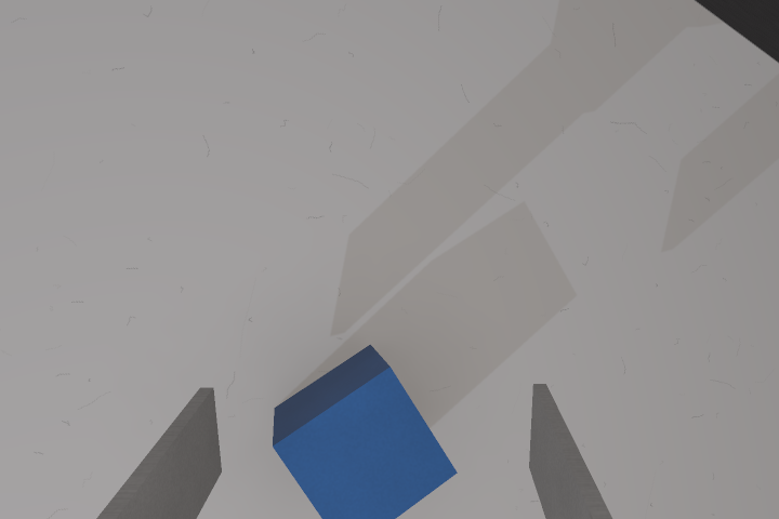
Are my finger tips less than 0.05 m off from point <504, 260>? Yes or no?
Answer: No.
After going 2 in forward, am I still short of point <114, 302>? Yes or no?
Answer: No.
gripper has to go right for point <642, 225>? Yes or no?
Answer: Yes.
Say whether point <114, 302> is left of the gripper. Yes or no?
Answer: Yes.
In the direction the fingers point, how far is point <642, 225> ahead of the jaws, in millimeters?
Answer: ~66 mm.
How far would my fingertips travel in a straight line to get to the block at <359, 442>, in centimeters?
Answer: ~0.6 cm.
